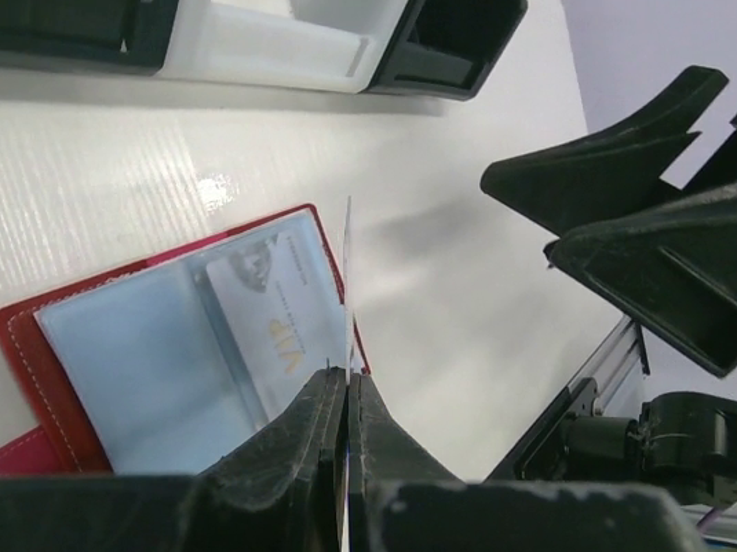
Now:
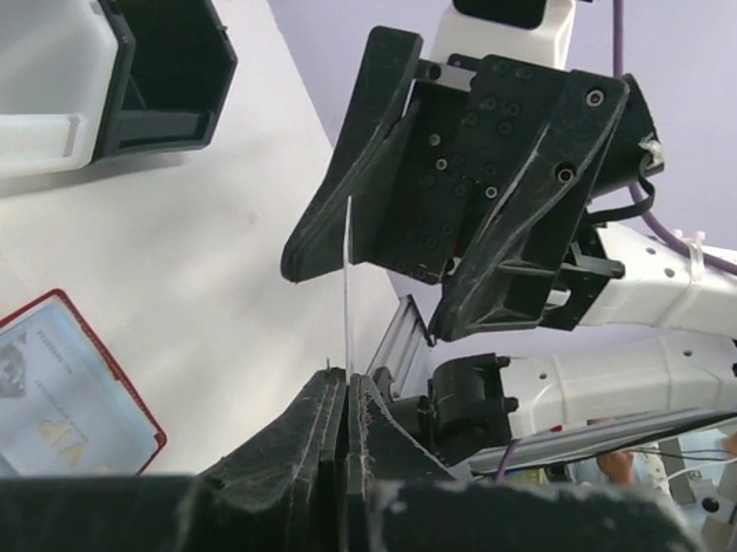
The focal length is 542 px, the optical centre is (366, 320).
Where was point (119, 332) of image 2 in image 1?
[352, 260]
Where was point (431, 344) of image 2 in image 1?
[647, 371]
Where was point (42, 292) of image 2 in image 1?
[298, 203]
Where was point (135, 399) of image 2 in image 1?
[352, 328]
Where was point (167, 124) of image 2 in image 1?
[442, 66]
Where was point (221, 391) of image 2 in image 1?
[428, 347]
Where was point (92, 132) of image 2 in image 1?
[376, 57]
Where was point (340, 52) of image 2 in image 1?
[625, 30]
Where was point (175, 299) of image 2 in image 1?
[407, 244]
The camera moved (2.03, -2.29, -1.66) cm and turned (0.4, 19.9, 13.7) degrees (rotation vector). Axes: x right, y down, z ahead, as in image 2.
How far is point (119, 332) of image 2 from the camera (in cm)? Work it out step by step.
In image 1: (352, 260)
Lens distortion: small
Corrected for the turn = (352, 260) rotated by (-0.4, -19.9, -13.7) degrees = (141, 289)
Shift in y = 289 - 332 = -43 px
Pixels from centre = 289 - 320 = -31 px
Depth = (focal length * move down - pixels from centre * move ahead) / shift = (542 * (-2.29) - (-31) * (-1.66)) / (-43) = (-1241.18 - 51.46) / (-43) = -1292.64 / (-43) = 30.1 cm
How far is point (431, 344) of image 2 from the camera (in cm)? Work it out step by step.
In image 1: (647, 371)
Lens distortion: small
Corrected for the turn = (647, 371) rotated by (-0.4, -19.9, -13.7) degrees = (443, 329)
Shift in y = 329 - 344 = -15 px
Pixels from centre = 329 - 320 = 9 px
Depth = (focal length * move down - pixels from centre * move ahead) / shift = (542 * (-2.29) - 9 * (-1.66)) / (-15) = (-1241.18 - (-14.94)) / (-15) = -1226.24 / (-15) = 81.7 cm
